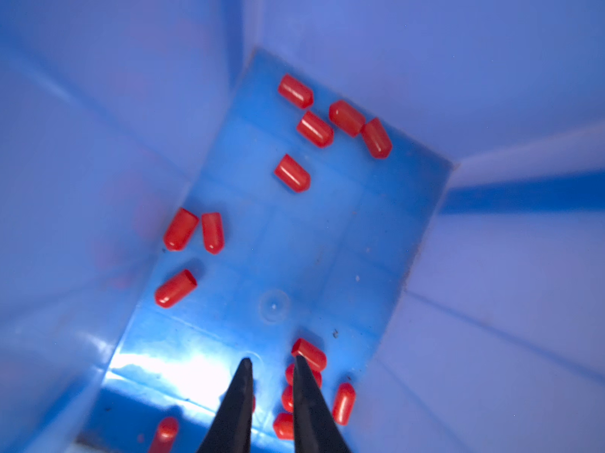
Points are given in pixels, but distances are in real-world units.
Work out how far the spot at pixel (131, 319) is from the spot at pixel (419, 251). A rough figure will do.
roughly 16 centimeters

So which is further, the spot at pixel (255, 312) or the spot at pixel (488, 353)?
The more distant is the spot at pixel (255, 312).

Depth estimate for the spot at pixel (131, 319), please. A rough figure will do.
I'd say 12 centimeters.

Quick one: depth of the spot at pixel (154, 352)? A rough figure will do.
It's 12 centimeters away.

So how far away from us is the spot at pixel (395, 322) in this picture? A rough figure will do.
Roughly 15 centimeters from the viewpoint.

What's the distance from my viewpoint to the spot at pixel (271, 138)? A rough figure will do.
Estimated at 13 centimeters.

